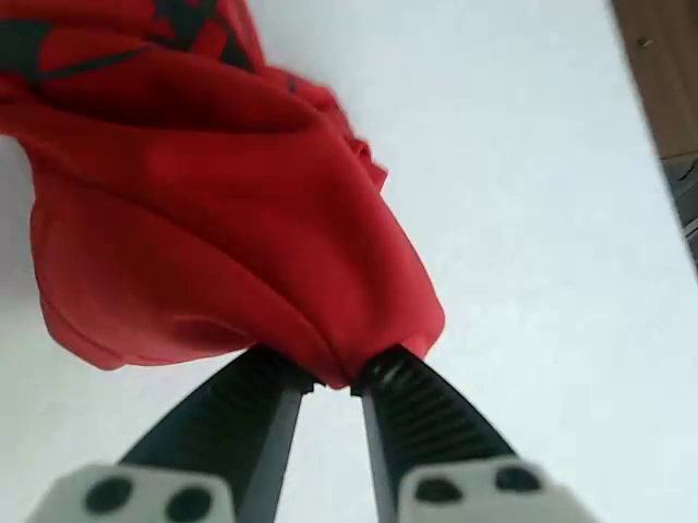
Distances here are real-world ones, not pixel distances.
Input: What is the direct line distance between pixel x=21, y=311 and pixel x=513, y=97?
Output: I get 242 millimeters.
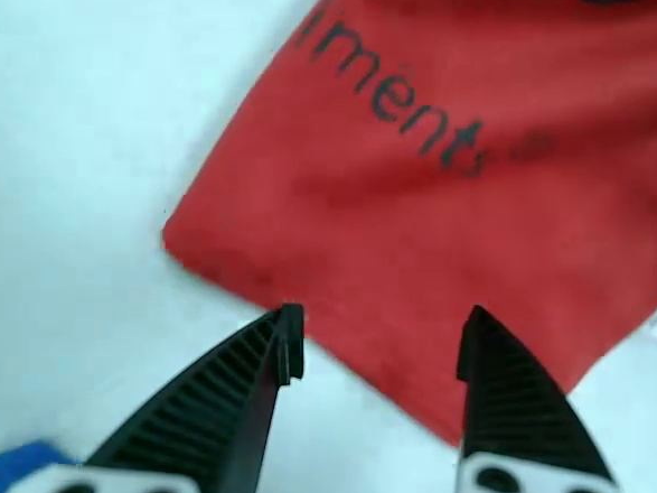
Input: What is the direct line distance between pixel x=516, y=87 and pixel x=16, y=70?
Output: I get 166 millimeters.
